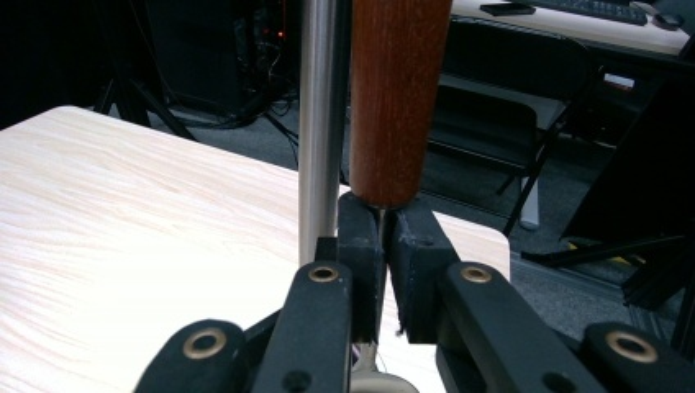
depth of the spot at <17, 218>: 45 cm
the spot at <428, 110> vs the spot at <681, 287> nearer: The spot at <428, 110>
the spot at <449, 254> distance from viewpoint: 8 cm
